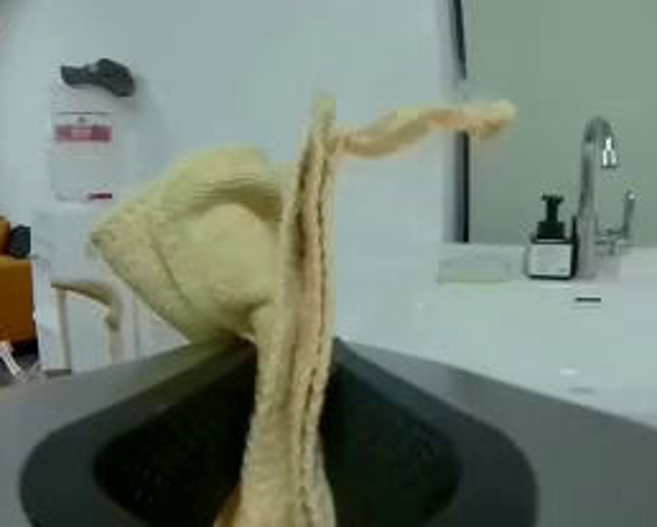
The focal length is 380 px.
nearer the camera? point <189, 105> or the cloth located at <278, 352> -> cloth located at <278, 352>
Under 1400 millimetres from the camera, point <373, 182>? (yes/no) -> yes
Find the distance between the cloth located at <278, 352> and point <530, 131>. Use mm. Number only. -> 866
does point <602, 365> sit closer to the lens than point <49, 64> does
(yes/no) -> yes
